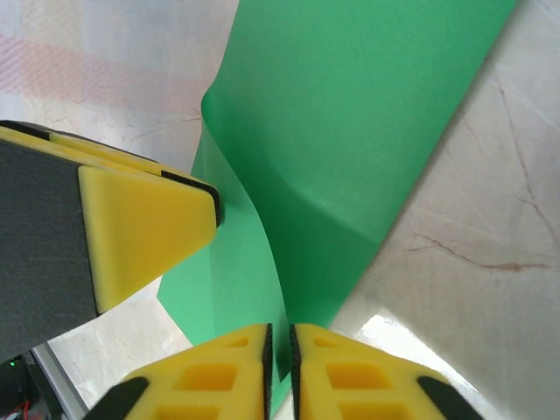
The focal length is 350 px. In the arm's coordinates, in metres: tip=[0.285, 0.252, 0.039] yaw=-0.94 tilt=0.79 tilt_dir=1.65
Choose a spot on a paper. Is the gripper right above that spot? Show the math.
Paper: at (367, 131)
Where the gripper would land: (336, 311)
Error right in the picture: about 0.011 m
Error up in the picture: about 0.058 m
Picture right, in the arm's axes = (cos(yaw), sin(yaw)) = (cos(-0.94), sin(-0.94)) = (0.590, -0.808)
Picture up, in the arm's axes = (-sin(yaw), cos(yaw)) = (0.808, 0.590)
Move = error right * picture right + error up * picture up = 0.011 * (0.590, -0.808) + 0.058 * (0.808, 0.590) = (0.053, 0.025) m
New position = tip + move = (0.285, 0.252) + (0.053, 0.025) = (0.338, 0.277) m
Length of the move = sqrt(0.053^2 + 0.025^2) = 0.059 m
Lined up (within 0.02 m)? 0.059 >= 0.02, so no
